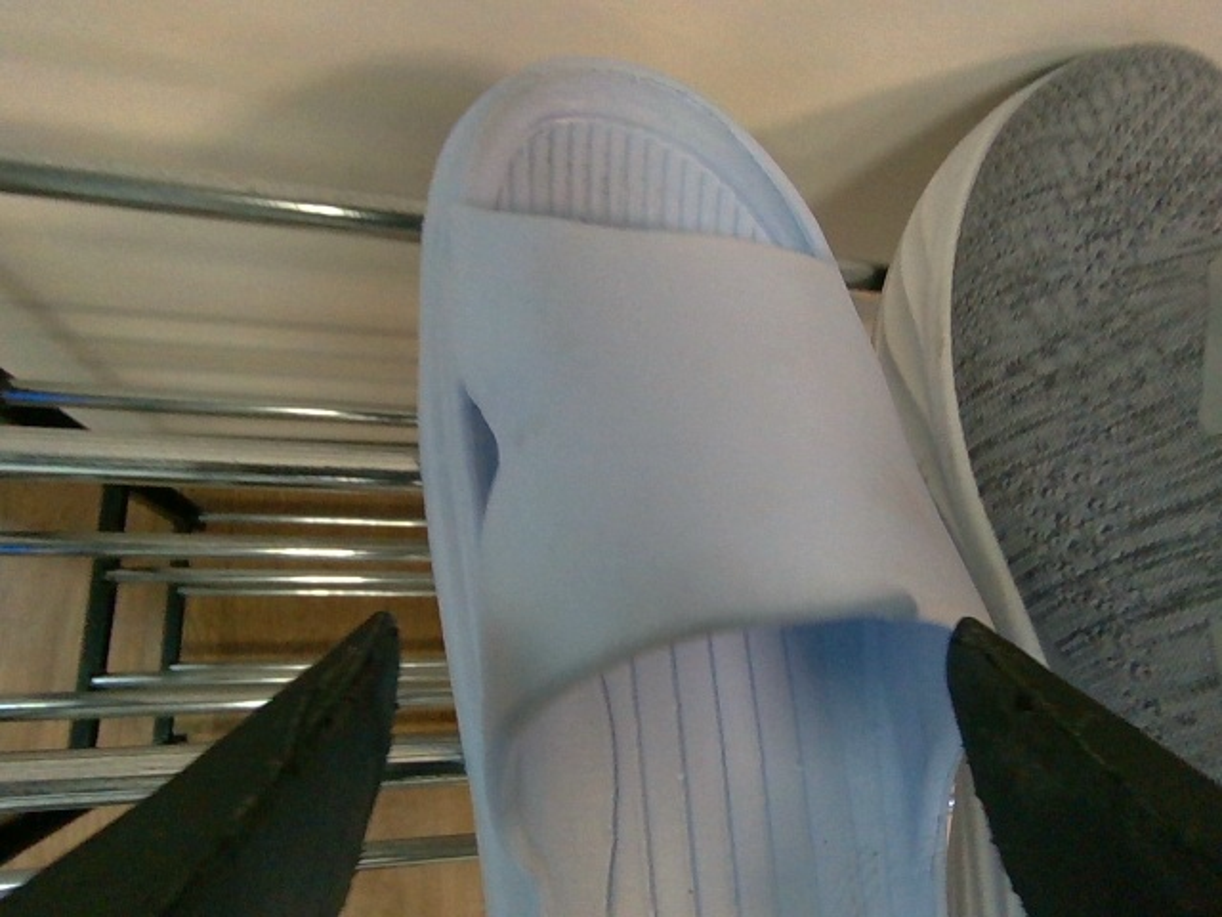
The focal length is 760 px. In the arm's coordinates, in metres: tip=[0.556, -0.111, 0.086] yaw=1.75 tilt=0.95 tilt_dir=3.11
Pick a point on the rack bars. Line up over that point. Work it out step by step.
Rack bars: at (209, 201)
Spot straight below the gripper: (658, 643)
Offset right in the image ≈ -0.083 m
Offset up in the image ≈ 0.091 m
Image right, in the arm's axes = (cos(yaw), sin(yaw)) = (cos(1.75), sin(1.75)) = (-0.178, 0.984)
Image up, in the arm's axes = (-sin(yaw), cos(yaw)) = (-0.984, -0.178)
Move = offset right × image right + offset up × image up = -0.083 × (-0.178, 0.984) + 0.091 × (-0.984, -0.178) = (-0.075, -0.098) m
Goal = tip + move = (0.556, -0.111) + (-0.075, -0.098) = (0.481, -0.209) m
Distance to move = √((-0.075)² + (-0.098)²) = 0.123 m
Lined up already (within 0.02 m)? 0.123 ≥ 0.02, so no
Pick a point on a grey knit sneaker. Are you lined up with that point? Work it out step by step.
Grey knit sneaker: at (1091, 381)
Spot straight below the gripper: (658, 643)
Offset right in the image ≈ 0.095 m
Offset up in the image ≈ 0.059 m
Image right, in the arm's axes = (cos(yaw), sin(yaw)) = (cos(1.75), sin(1.75)) = (-0.178, 0.984)
Image up, in the arm's axes = (-sin(yaw), cos(yaw)) = (-0.984, -0.178)
Move = offset right × image right + offset up × image up = 0.095 × (-0.178, 0.984) + 0.059 × (-0.984, -0.178) = (-0.075, 0.083) m
Goal = tip + move = (0.556, -0.111) + (-0.075, 0.083) = (0.481, -0.028) m
Distance to move = √((-0.075)² + 0.083²) = 0.112 m
Lined up (within 0.02 m)? 0.112 ≥ 0.02, so no
